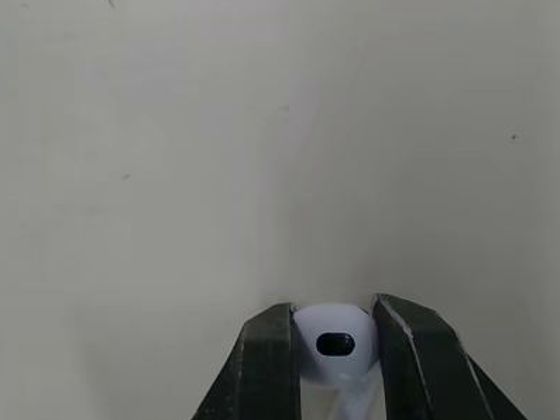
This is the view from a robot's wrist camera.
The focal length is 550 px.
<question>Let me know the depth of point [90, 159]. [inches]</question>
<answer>About 4.0 inches.</answer>
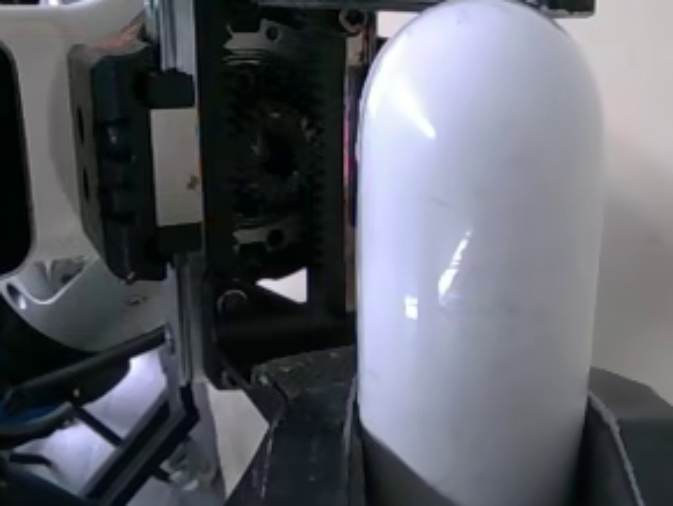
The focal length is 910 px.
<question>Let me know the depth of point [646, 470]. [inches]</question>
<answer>About 2.7 inches.</answer>
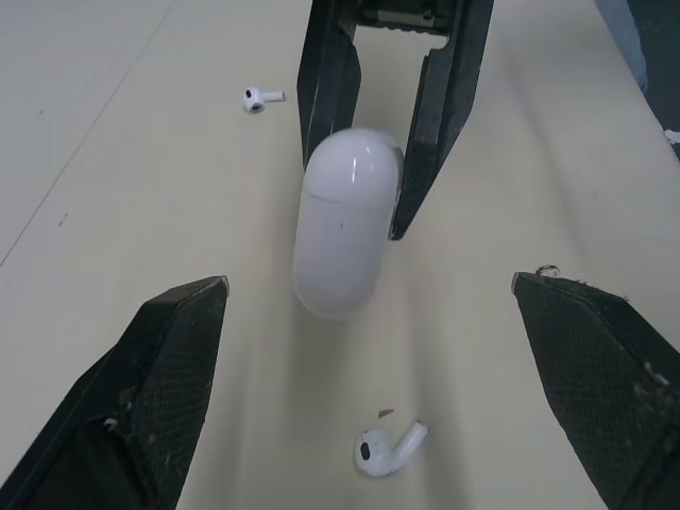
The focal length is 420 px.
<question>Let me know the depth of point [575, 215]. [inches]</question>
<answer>About 8.8 inches.</answer>
